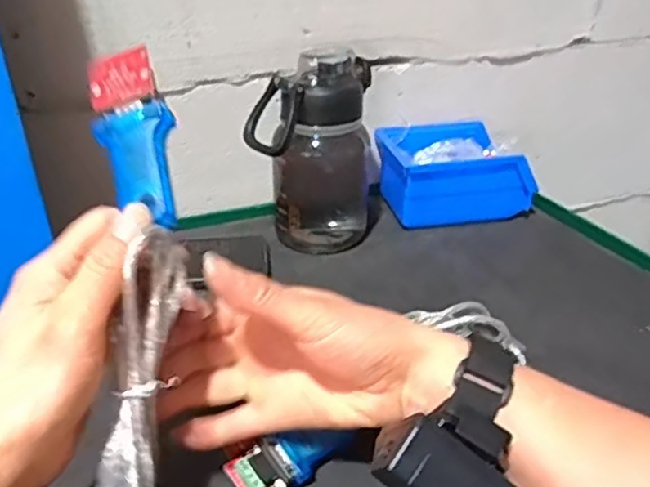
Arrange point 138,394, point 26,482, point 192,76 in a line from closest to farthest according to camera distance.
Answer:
point 26,482
point 138,394
point 192,76

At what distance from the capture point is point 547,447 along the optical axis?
30.8 cm

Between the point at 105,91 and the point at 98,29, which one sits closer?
the point at 105,91

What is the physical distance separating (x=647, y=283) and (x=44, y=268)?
48.0cm

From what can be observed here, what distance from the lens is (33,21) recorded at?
54.1cm

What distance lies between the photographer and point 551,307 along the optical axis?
52.7 centimetres

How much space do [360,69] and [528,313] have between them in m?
0.254

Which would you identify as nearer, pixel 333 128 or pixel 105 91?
pixel 105 91

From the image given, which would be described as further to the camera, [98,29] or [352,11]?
[352,11]

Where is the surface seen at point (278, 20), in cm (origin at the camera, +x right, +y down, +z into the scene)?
(-4.4, -20.4, 62.4)

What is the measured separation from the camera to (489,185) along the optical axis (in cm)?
65.7

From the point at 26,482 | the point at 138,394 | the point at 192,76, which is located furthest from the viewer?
the point at 192,76

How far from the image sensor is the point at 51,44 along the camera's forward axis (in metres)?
0.551

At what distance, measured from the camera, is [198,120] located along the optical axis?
2.096ft

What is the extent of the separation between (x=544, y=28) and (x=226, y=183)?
38.5cm

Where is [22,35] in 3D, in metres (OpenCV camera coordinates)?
(-0.248, -0.169, 0.540)

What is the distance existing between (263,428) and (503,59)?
0.540 metres

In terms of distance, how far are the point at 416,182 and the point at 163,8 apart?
0.905 ft

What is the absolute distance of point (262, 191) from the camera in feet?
2.239

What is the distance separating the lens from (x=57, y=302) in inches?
10.09

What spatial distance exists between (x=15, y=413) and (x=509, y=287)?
41.2 cm

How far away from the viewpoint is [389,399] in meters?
0.329

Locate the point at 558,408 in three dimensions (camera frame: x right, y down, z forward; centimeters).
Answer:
(11.2, 8.0, 31.7)
